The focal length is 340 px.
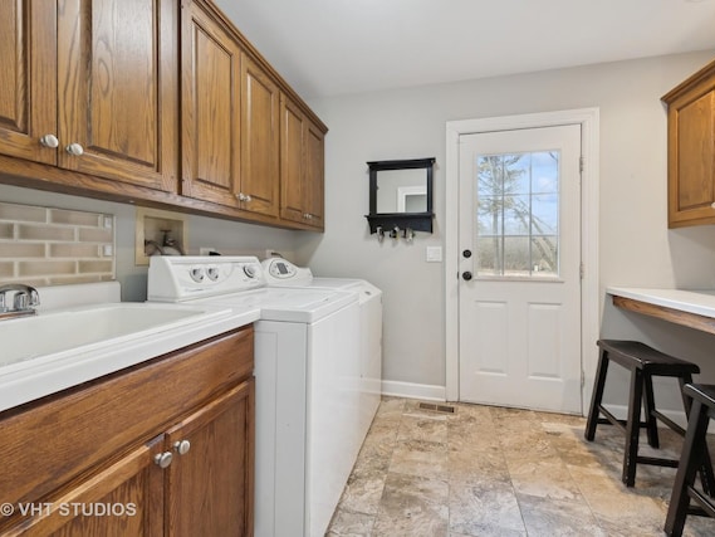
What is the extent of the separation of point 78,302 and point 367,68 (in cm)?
218

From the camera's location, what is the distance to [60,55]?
85cm

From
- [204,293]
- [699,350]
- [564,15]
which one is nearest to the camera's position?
[204,293]

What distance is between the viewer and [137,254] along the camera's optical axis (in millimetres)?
1466

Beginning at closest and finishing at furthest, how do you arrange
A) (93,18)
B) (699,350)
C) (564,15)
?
1. (93,18)
2. (564,15)
3. (699,350)

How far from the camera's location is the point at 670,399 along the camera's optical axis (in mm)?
2250

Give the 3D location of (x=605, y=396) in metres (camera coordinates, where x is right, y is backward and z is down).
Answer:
(1.71, -2.34, 0.89)

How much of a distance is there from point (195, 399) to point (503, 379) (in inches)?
86.4

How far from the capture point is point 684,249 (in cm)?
220

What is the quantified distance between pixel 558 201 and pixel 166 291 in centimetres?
244

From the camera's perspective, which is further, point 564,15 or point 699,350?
point 699,350

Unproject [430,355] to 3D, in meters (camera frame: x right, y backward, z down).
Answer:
(0.56, -2.60, 0.66)

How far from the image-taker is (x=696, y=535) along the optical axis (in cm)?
132

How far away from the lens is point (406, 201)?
261 cm

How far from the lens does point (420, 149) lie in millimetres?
2606

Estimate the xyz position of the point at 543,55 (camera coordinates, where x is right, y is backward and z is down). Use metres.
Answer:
(1.21, -2.20, -1.38)

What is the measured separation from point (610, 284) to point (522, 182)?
905 mm

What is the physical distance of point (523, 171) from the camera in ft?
7.95

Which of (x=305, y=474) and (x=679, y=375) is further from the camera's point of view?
(x=679, y=375)

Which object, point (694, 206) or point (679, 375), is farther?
point (694, 206)

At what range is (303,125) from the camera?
235 cm

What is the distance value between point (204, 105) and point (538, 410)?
272cm

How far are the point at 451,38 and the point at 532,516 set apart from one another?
2.50m
